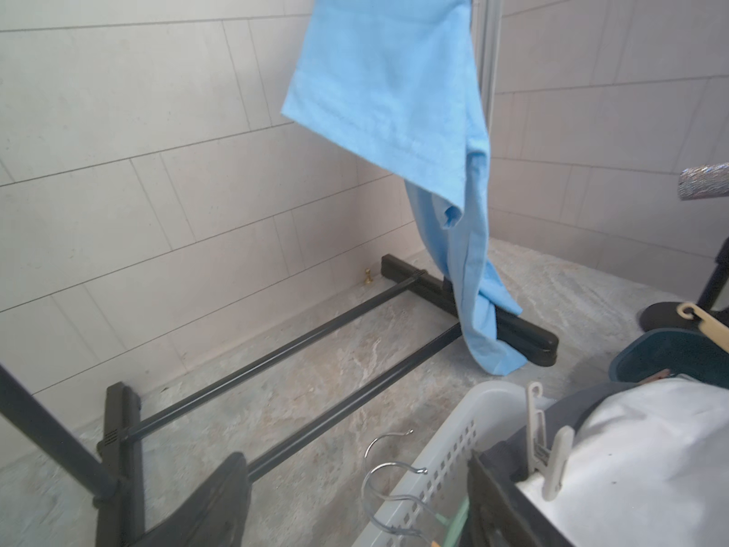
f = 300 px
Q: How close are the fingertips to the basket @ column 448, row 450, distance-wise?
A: 201 mm
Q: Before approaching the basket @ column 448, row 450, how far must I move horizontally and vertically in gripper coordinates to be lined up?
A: 78 mm right / 147 mm down
